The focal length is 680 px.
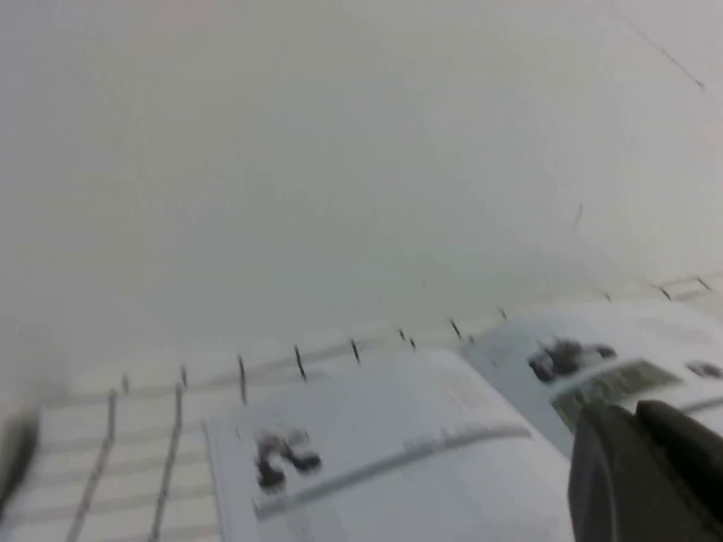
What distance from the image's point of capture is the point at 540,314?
600 mm

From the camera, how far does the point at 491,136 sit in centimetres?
56.5

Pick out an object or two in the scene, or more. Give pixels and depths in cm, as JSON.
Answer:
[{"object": "book", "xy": [384, 451], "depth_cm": 44.9}]

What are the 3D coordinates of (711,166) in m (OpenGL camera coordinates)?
(0.315, 0.101, -0.612)

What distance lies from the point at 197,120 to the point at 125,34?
0.240ft

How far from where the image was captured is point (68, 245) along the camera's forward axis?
0.52 meters

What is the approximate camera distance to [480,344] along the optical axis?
57.7 centimetres

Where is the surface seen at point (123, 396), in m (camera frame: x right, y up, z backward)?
(-0.190, -0.095, -0.561)

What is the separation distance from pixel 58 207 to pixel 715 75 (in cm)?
53.9

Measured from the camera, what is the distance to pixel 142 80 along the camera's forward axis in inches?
19.26

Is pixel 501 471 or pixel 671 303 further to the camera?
pixel 671 303

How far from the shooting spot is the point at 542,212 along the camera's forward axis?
0.60 m

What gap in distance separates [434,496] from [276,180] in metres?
0.27

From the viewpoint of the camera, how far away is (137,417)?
532 mm

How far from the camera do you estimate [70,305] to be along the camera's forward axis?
544mm

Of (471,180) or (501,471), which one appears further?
(471,180)

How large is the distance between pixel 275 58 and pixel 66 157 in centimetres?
16.8
